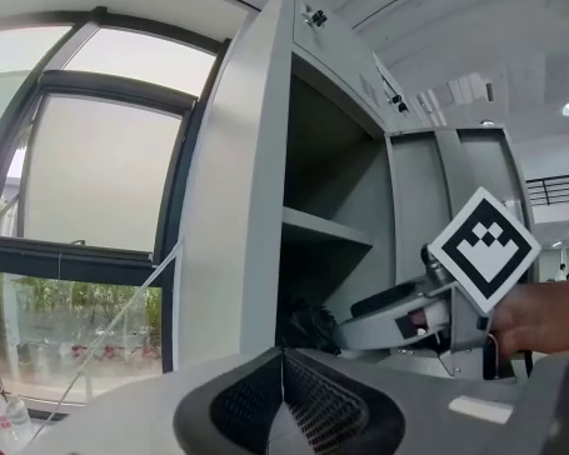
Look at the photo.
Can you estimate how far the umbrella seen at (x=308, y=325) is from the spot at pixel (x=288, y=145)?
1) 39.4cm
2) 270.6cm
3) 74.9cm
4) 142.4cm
1) 39.4cm
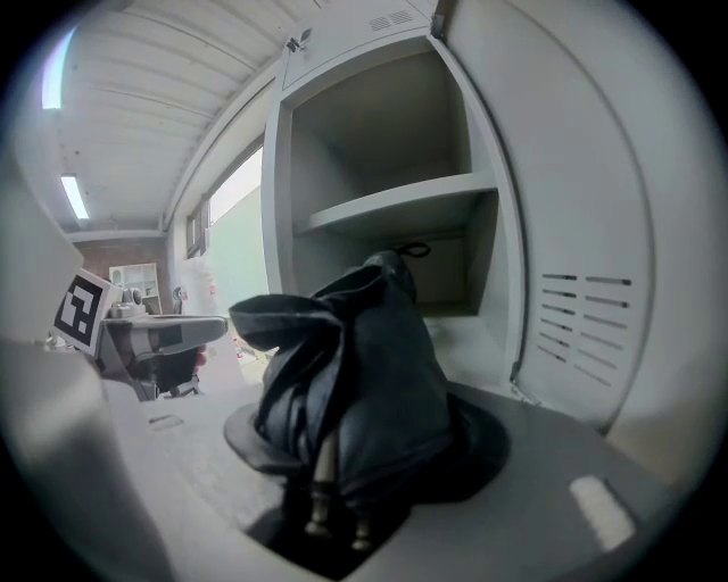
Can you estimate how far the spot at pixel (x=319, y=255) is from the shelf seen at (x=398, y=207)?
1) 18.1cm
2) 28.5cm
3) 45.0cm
1) 18.1cm
